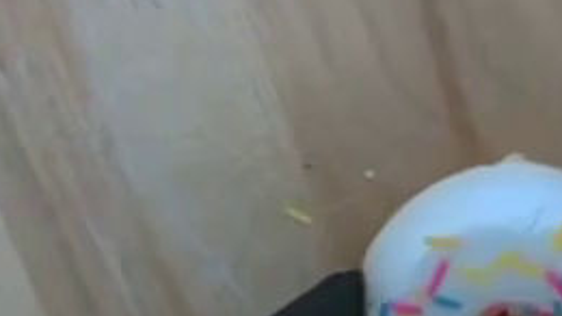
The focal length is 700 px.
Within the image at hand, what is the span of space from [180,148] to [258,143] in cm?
1.1

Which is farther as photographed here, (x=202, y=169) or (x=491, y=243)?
(x=202, y=169)

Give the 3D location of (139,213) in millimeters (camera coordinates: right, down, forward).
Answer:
(-20, 8, 108)

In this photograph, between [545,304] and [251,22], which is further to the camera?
[251,22]

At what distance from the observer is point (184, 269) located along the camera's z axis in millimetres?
108

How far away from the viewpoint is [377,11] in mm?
97

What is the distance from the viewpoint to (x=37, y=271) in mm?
112

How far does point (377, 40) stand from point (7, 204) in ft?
0.191

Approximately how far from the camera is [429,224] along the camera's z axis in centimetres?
8.6

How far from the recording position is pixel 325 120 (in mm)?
101

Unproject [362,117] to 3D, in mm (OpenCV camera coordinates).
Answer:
(12, -6, 100)

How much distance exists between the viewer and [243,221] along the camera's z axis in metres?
0.105

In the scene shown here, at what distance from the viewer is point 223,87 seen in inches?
4.04

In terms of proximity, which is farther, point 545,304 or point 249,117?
point 249,117

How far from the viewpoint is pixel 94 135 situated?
0.107 metres

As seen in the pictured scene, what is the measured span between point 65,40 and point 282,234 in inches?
1.58

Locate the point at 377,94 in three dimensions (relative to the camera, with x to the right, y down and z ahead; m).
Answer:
(0.014, -0.009, 0.099)

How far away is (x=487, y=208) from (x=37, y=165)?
6.5 cm

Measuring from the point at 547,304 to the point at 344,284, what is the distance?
30 millimetres

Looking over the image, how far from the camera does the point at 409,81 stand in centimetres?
9.8
